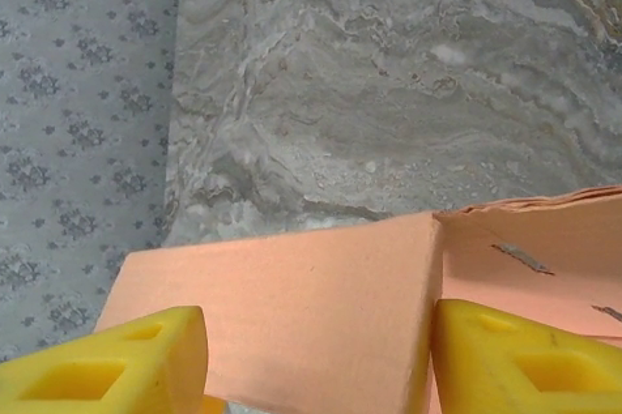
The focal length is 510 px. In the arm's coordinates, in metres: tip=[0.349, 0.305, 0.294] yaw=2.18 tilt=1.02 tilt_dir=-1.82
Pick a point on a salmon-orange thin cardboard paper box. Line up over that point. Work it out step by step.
Salmon-orange thin cardboard paper box: at (316, 315)
Spot straight below the gripper: (327, 328)
Offset right in the picture ≈ -0.005 m
Offset up in the picture ≈ 0.001 m
Picture right, in the arm's axes = (cos(yaw), sin(yaw)) = (cos(2.18), sin(2.18)) = (-0.572, 0.820)
Picture up, in the arm's axes = (-sin(yaw), cos(yaw)) = (-0.820, -0.572)
Move = offset right · picture right + offset up · picture up = -0.005 · (-0.572, 0.820) + 0.001 · (-0.820, -0.572) = (0.002, -0.005) m
Goal = tip + move = (0.349, 0.305) + (0.002, -0.005) = (0.351, 0.300) m
Length of the move = √(0.002² + (-0.005)²) = 0.005 m
Lined up before moving (within 0.02 m)? 0.005 < 0.02, so yes
